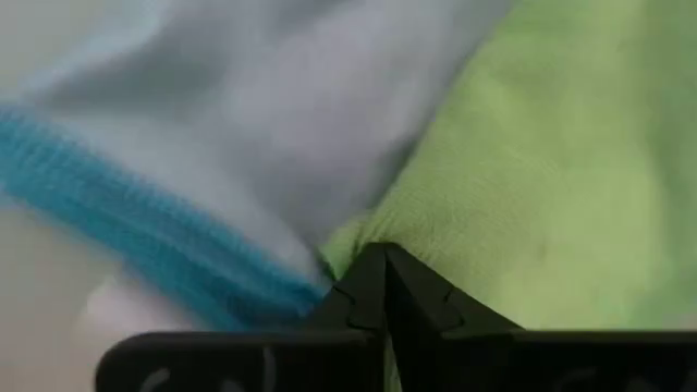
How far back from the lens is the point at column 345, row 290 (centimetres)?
That's 7.4 centimeters.
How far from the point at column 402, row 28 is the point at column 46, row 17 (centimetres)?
That's roughly 10.5 centimeters.
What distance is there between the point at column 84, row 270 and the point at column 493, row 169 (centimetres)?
Around 13.4 centimeters.
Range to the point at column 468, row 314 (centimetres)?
I'd estimate 6.3 centimeters.
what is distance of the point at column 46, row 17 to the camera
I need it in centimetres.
About 9.8 centimeters.
